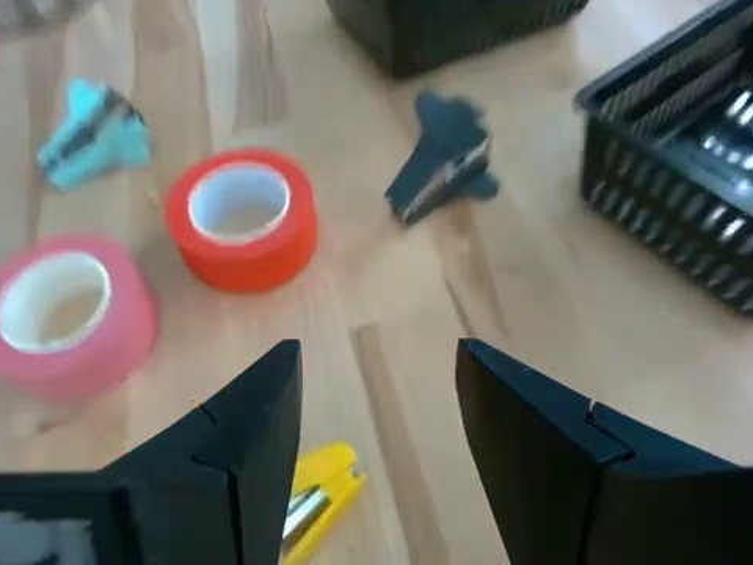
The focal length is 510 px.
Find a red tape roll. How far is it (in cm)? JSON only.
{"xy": [242, 214], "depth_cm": 23.6}
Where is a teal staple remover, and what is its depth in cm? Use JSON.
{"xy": [99, 142], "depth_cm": 24.7}
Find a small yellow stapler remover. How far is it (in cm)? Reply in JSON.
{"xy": [330, 479], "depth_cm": 15.6}
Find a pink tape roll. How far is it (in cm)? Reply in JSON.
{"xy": [65, 319], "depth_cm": 21.2}
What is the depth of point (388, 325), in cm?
20.2
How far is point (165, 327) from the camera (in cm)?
20.8
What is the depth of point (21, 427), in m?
0.188
